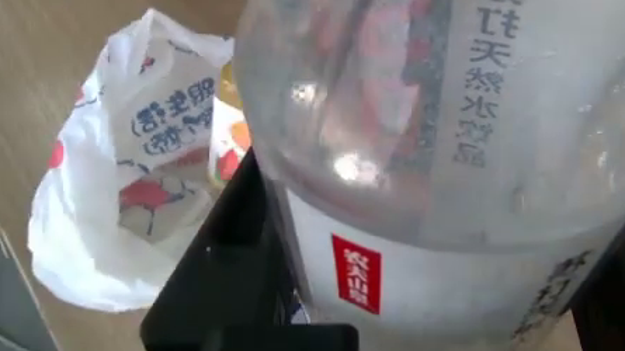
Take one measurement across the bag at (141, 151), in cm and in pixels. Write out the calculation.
Actual size ≈ 26.3 cm
Endpoints: (80, 305), (190, 31)
Apparent size = √((190 - 80)² + (305 - 31)²) = 295 px
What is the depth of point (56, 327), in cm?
34.7
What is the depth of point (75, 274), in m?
0.342
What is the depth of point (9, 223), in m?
0.383
